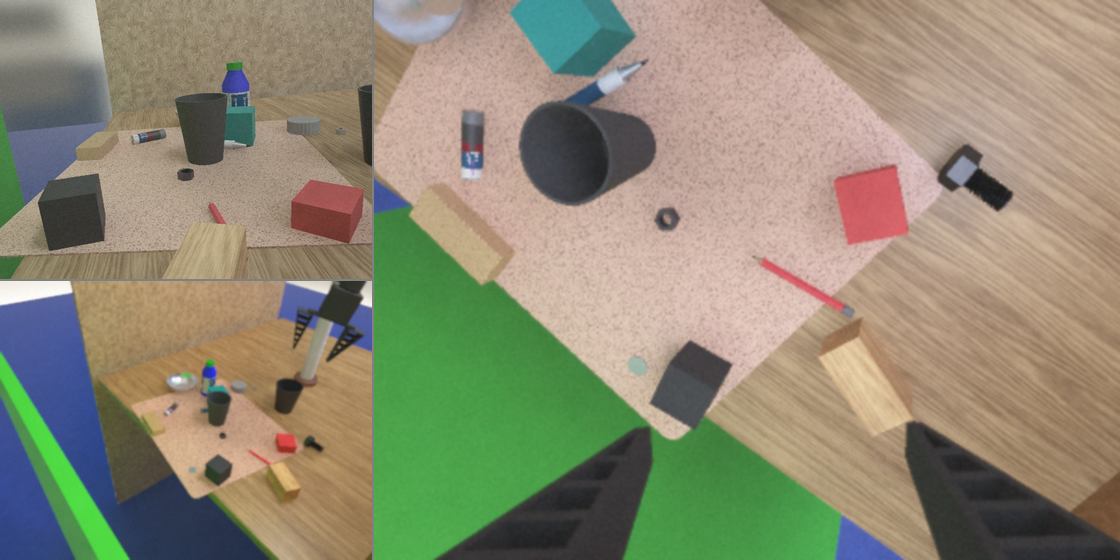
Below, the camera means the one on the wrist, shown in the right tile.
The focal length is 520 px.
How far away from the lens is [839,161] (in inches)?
16.81

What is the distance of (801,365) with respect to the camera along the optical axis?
0.50 metres

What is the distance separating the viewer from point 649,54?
1.452ft

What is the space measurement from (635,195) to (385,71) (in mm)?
281

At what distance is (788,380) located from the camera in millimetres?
511

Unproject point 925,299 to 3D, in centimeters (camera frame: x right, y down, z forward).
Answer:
(15.7, 1.7, 44.6)

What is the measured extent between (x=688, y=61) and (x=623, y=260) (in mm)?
197

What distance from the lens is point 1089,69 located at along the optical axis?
1.168 ft

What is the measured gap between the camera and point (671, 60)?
43.9 cm

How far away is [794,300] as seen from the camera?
47.9 centimetres

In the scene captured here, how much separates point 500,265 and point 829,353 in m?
0.34

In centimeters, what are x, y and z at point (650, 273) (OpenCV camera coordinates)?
(-9.2, -0.6, 51.2)

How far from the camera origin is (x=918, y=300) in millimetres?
448

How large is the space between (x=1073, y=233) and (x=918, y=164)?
134 millimetres

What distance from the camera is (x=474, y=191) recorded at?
0.54 metres

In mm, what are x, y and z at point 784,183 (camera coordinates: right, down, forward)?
(34, -85, 446)

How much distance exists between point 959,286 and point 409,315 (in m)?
0.83

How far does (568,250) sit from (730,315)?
177 millimetres
